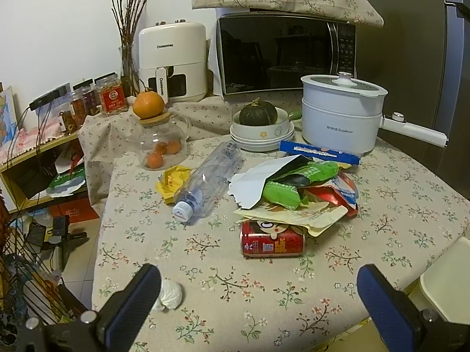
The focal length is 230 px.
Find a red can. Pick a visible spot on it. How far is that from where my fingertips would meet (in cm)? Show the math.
Where the fingertips would meet: pixel (257, 262), depth ≈ 13.1 cm
Red can: pixel (262, 238), depth ≈ 30.2 cm
Ahead = object depth - fingertip depth = 30.2 - 13.1 = 17.1 cm
Right of the fingertips ≈ 0.6 cm
Down from the fingertips ≈ 1.3 cm
Total distance = sqrt(ahead^2 + right^2 + down^2) = sqrt(17.1^2 + 0.6^2 + 1.3^2) = 17.2 cm
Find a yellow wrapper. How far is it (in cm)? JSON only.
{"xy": [174, 177], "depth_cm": 45.5}
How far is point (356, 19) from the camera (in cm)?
51.4
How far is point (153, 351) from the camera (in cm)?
21.3
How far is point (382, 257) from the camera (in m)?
0.311
